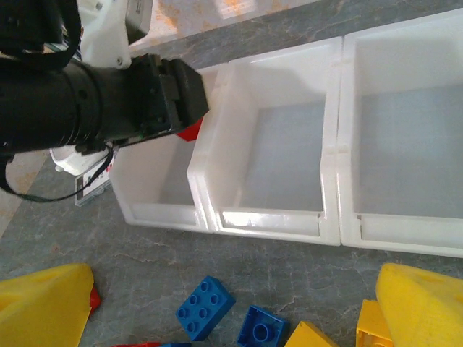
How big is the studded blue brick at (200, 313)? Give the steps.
Physical size: about 4.9 cm
Edges: (186, 331), (223, 287)
Size in pixels = sqrt((223 - 186)^2 + (331 - 287)^2) = 57 px
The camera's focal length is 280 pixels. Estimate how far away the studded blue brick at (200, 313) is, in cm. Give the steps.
Distance = focal length * physical size / size in pixels = 280 * 4.9 / 57 = 24.1 cm
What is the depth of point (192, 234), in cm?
32.4
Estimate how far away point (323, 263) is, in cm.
24.9
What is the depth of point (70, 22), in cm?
16.0
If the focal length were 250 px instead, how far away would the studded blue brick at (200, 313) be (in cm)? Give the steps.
Distance = focal length * physical size / size in pixels = 250 * 4.9 / 57 = 21.5 cm
